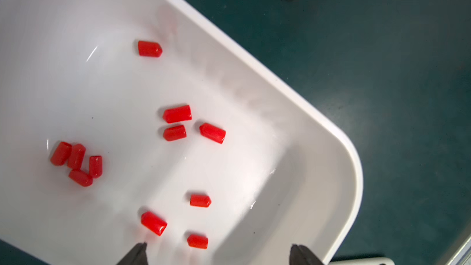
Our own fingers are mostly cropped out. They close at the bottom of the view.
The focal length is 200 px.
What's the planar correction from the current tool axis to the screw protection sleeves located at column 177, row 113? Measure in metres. 0.039 metres left / 0.035 metres up
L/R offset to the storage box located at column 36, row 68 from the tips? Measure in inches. 5.5 inches left
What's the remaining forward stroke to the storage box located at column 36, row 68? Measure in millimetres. 93 millimetres
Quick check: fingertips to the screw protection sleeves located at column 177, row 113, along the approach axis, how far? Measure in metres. 0.101 metres
